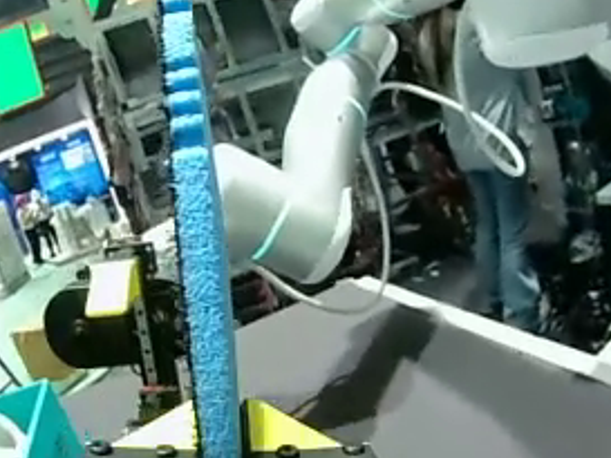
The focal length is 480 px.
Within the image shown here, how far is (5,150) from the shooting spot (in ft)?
18.17

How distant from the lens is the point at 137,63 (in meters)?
2.13

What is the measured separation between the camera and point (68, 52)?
18.925ft

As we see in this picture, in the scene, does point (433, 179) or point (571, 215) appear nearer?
point (571, 215)

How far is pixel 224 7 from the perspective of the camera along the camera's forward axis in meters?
2.22

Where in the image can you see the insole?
[198,365]

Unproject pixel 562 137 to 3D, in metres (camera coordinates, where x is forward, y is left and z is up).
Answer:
(2.067, -1.282, 0.444)

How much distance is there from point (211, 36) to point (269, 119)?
528mm

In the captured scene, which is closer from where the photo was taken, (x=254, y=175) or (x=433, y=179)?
(x=254, y=175)

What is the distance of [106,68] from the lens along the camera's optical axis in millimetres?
2085

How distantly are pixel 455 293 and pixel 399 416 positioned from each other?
2049 mm

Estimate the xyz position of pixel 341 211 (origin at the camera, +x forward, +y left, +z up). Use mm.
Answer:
(520, -39, 20)

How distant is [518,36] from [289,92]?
7.119 ft

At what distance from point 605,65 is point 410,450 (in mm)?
562

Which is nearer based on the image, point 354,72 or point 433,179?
point 354,72

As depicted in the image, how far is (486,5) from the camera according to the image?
37.0 cm

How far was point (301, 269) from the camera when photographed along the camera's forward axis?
19.75 inches

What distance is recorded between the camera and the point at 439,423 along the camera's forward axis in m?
0.52
